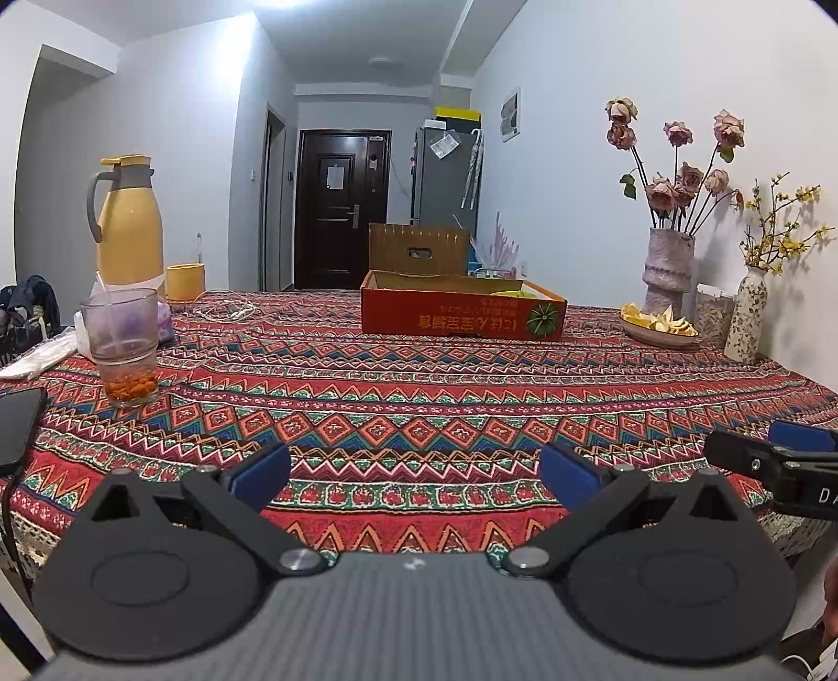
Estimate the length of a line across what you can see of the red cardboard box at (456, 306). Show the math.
Physical size ~ 32.1 cm
Opposite edges: (362, 301), (565, 313)
Size in the image = sqrt((565 - 362)**2 + (313 - 301)**2) = 203 px
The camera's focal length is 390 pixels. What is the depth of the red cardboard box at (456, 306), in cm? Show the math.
Depth = focal length * physical size / size in the image = 390 * 32.1 / 203 = 61.7 cm
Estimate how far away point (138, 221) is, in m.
0.528
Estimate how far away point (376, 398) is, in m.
0.385
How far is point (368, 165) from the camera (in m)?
4.577
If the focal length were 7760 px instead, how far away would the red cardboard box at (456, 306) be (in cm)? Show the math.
Depth = focal length * physical size / size in the image = 7760 * 32.1 / 203 = 1227.1 cm
